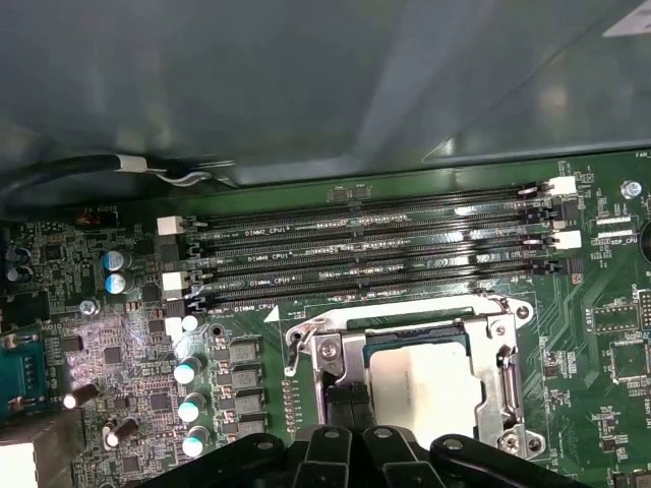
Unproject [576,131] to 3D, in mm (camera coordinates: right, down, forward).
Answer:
(84, -39, 133)

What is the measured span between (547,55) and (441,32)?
0.081 ft

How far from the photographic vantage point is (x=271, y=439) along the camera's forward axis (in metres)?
0.108

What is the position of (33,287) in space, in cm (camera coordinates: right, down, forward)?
(-11.6, 1.6, 16.0)

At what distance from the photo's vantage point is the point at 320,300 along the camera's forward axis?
0.164 meters

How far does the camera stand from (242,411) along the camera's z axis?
15.8cm

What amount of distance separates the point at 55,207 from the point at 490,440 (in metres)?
0.194

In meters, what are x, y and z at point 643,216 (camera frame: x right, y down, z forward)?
(0.136, -0.014, 0.169)

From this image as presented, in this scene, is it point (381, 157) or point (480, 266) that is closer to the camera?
point (381, 157)

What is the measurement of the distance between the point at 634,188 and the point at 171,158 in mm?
183

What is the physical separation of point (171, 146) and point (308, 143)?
0.130 feet

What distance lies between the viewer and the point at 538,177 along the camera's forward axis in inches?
6.54

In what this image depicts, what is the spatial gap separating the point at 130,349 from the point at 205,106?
118mm

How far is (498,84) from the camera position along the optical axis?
84 mm

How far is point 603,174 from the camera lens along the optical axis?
169 mm

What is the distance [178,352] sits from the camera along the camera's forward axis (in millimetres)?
163

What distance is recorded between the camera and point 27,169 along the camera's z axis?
10.3 cm

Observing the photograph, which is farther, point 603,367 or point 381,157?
point 603,367

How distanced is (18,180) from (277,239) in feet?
0.281

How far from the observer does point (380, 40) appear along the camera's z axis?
0.062 metres
